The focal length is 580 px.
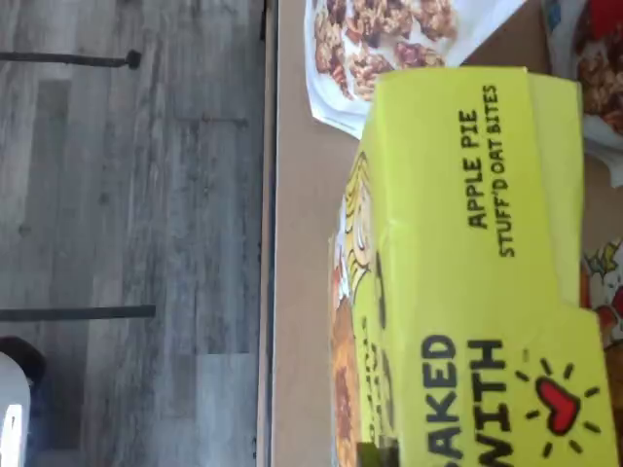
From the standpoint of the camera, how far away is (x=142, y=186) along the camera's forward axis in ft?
3.348

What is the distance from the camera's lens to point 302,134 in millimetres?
295

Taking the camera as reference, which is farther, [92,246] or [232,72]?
[232,72]

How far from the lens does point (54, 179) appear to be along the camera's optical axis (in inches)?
39.67

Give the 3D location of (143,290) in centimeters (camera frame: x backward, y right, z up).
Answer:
(-97.3, -29.1, -7.6)

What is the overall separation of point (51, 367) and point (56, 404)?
0.058 meters

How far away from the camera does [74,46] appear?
1079 mm

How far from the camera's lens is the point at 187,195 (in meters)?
1.025

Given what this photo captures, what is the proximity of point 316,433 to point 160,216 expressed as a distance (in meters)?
0.810

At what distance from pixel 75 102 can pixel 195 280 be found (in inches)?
15.35

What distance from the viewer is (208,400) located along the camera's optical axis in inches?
36.93

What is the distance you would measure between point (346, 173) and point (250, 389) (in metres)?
0.722

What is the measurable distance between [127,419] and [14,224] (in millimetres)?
375

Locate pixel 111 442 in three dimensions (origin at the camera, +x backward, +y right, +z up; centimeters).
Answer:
(-90.7, -32.0, -30.4)

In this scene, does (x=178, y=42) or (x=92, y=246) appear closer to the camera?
(x=92, y=246)

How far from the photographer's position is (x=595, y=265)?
0.801ft

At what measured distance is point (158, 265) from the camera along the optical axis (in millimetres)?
986

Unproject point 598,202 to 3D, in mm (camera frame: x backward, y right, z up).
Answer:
(-308, 145, 22)

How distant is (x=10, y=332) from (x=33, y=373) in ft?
0.534

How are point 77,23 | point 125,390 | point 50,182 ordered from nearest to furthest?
point 125,390
point 50,182
point 77,23

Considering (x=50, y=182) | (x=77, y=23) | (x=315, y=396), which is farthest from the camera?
(x=77, y=23)

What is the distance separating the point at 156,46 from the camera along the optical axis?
1.096 metres

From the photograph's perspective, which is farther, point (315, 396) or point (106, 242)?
point (106, 242)
